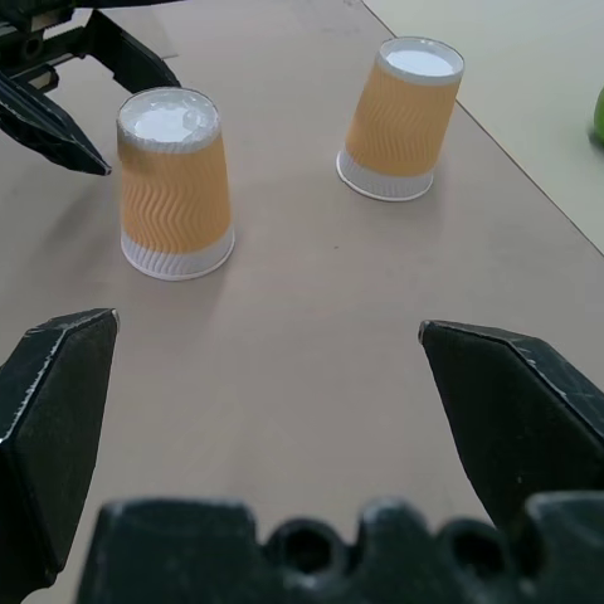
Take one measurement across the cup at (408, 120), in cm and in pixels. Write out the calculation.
Real size ≈ 5.8 cm
Endpoints: (357, 106), (444, 131)
Size in the image = √((444 − 357)² + (131 − 106)²) = 91 px
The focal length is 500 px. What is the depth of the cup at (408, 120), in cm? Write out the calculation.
Depth = focal length × real size ÷ size in the image = 500 × 5.8 ÷ 91 = 31.9 cm
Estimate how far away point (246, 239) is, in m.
0.34
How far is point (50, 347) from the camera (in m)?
0.07
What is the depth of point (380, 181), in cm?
34.0
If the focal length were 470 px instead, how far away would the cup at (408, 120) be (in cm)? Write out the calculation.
Depth = focal length × real size ÷ size in the image = 470 × 5.8 ÷ 91 = 30.0 cm
